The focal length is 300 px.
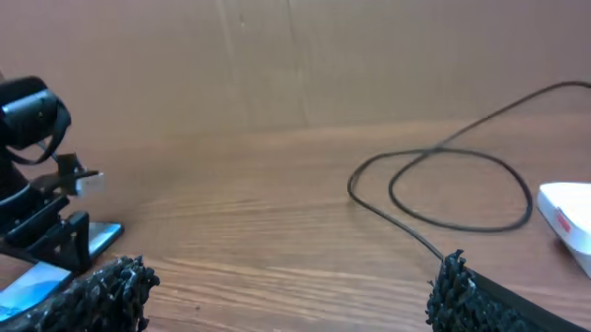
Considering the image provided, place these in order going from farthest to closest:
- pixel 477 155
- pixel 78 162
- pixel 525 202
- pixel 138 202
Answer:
1. pixel 138 202
2. pixel 477 155
3. pixel 78 162
4. pixel 525 202

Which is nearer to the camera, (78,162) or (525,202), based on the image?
(525,202)

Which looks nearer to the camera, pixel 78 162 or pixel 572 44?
pixel 78 162

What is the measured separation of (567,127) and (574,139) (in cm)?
4.1

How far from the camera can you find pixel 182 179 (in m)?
0.543

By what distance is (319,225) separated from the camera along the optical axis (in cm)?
37.3

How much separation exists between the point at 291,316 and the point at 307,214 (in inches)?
5.66

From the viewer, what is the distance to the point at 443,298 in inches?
3.56

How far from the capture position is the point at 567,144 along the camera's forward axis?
16.84 inches

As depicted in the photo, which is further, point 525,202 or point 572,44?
point 572,44

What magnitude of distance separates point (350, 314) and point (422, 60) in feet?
1.479

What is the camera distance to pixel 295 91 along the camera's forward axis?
2.016 feet

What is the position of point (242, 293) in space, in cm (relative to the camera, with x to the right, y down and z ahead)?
(-5.1, 13.2, 30.6)

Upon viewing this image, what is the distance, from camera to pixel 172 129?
0.736 metres

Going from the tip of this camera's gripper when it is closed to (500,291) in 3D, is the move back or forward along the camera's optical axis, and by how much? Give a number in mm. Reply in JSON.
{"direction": "back", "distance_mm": 24}

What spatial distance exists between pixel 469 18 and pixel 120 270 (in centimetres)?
58.7

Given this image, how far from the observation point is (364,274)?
0.300m

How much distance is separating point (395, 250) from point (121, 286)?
0.291 m

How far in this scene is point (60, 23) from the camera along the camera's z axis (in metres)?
0.665

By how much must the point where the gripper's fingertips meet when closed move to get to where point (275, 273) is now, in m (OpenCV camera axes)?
(-0.018, 0.082, 0.226)

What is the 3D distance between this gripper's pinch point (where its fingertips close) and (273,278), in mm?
237

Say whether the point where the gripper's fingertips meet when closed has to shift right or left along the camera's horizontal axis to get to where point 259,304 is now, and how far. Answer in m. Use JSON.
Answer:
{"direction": "left", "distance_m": 0.032}

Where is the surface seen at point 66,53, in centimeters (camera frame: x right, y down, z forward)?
(-53.5, -26.4, 70.0)

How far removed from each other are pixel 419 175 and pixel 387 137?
0.134 m

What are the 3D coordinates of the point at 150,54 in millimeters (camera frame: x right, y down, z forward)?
(-310, -241, 651)

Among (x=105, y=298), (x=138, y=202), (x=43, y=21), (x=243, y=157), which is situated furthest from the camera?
(x=43, y=21)

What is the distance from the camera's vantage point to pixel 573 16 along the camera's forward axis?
0.450 meters
